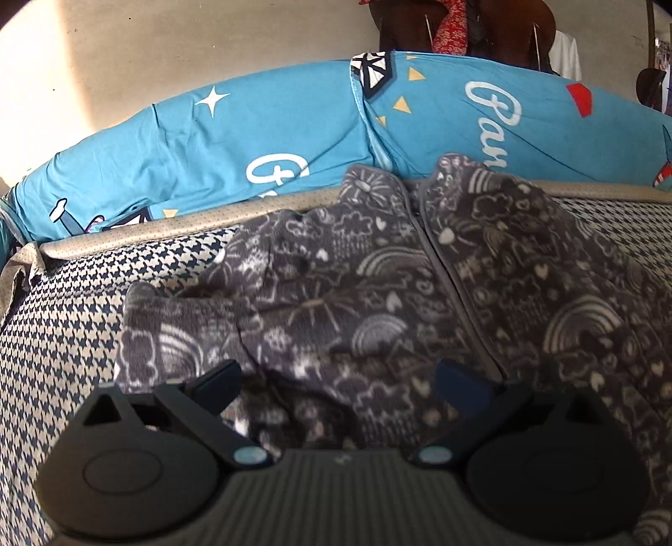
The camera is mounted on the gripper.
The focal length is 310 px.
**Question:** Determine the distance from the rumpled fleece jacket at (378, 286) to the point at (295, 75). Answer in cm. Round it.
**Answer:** 28

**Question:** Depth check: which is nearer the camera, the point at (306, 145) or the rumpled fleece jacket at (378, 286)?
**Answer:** rumpled fleece jacket at (378, 286)

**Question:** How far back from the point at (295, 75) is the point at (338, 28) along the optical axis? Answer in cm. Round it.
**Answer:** 69

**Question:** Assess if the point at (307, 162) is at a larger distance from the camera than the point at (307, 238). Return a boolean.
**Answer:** True

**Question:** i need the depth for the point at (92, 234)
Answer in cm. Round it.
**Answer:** 36

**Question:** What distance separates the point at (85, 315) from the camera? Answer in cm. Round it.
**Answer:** 27

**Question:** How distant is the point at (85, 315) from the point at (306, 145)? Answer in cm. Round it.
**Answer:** 33

